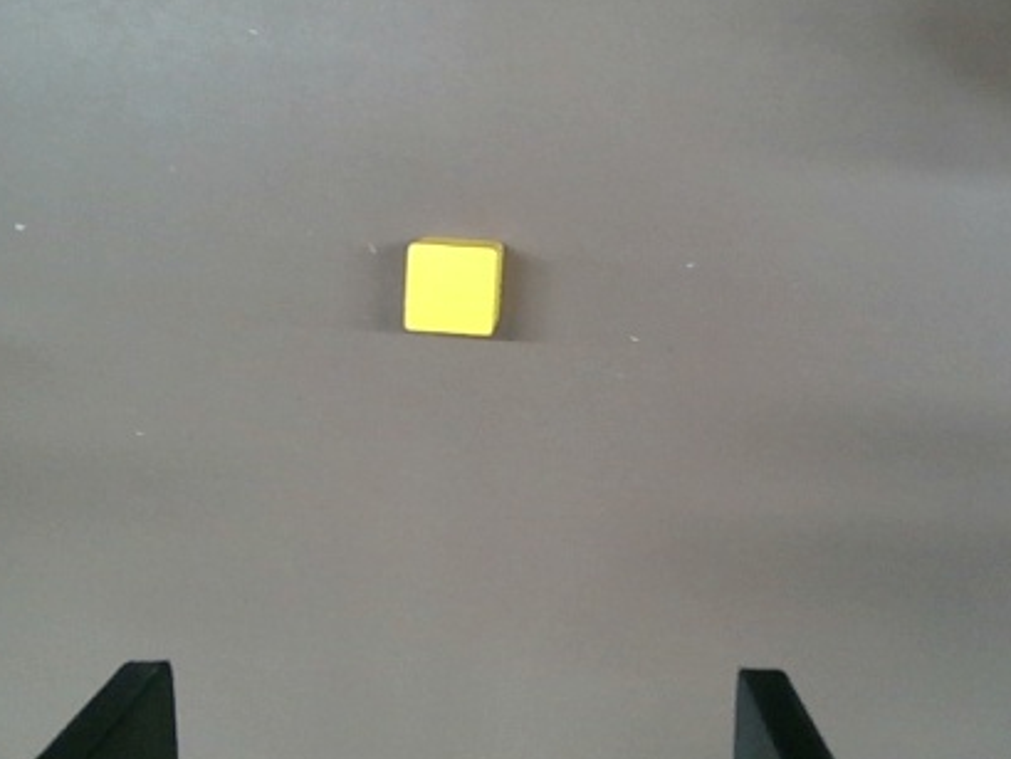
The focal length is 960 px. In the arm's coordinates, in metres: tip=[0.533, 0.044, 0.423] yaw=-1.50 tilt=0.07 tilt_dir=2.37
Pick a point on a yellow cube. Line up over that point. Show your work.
Yellow cube: at (453, 273)
Spot straight below the gripper: (542, 327)
Gap right in the picture ≈ -0.047 m
Gap up in the picture ≈ 0.037 m
Picture right, in the arm's axes = (cos(yaw), sin(yaw)) = (cos(-1.50), sin(-1.50)) = (0.071, -0.997)
Picture up, in the arm's axes = (-sin(yaw), cos(yaw)) = (0.997, 0.071)
Move = gap right × picture right + gap up × picture up = -0.047 × (0.071, -0.997) + 0.037 × (0.997, 0.071) = (0.034, 0.049) m
New position = tip + move = (0.533, 0.044) + (0.034, 0.049) = (0.567, 0.093) m
Distance to move = √(0.034² + 0.049²) = 0.060 m
Lined up to begin with (within 0.02 m)? 0.060 ≥ 0.02, so no
